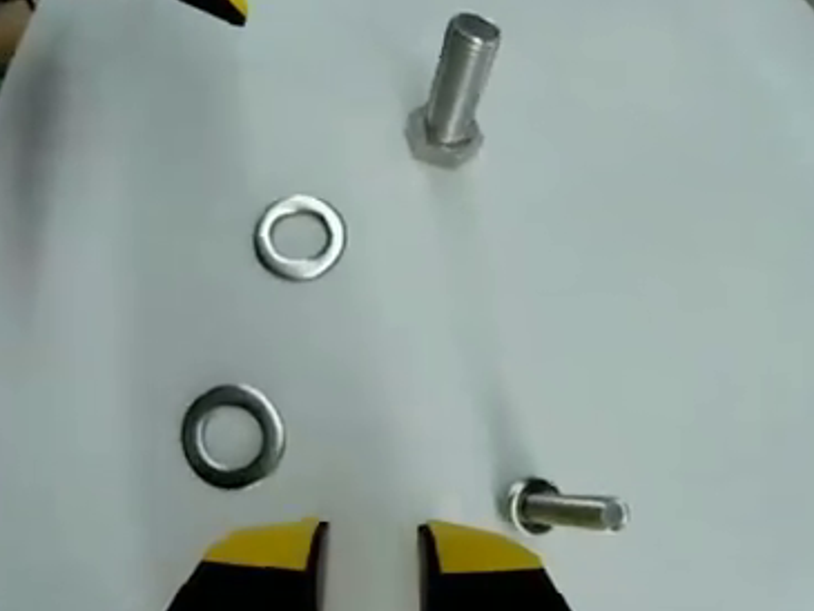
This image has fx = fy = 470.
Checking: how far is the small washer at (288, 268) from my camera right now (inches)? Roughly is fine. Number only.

7

